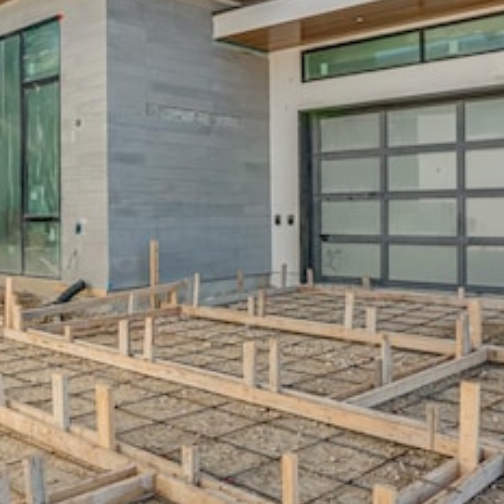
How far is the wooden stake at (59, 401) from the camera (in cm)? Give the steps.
Edges: (59, 373), (62, 428)
Real size ~ 27.2 cm
Apparent size = sqrt((62 - 59)**2 + (428 - 373)**2) = 55 px
Focal length ~ 670 px
Distance from the camera = focal length * real size / apparent size = 670 * 27.2 / 55 = 331.3 cm
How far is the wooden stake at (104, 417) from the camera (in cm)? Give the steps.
Edges: (102, 383), (107, 449)
Real size ~ 29.9 cm
Apparent size = sqrt((107 - 102)**2 + (449 - 383)**2) = 66 px
Distance from the camera = focal length * real size / apparent size = 670 * 29.9 / 66 = 303.5 cm
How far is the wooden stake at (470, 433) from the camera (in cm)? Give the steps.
Edges: (470, 381), (467, 472)
Real size ~ 38.4 cm
Apparent size = sqrt((470 - 467)**2 + (472 - 381)**2) = 91 px
Distance from the camera = focal length * real size / apparent size = 670 * 38.4 / 91 = 282.7 cm
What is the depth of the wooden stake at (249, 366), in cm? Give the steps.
Edges: (250, 339), (249, 386)
Real size ~ 28.2 cm
Apparent size = sqrt((250 - 249)**2 + (386 - 339)**2) = 47 px
Distance from the camera = focal length * real size / apparent size = 670 * 28.2 / 47 = 402.0 cm
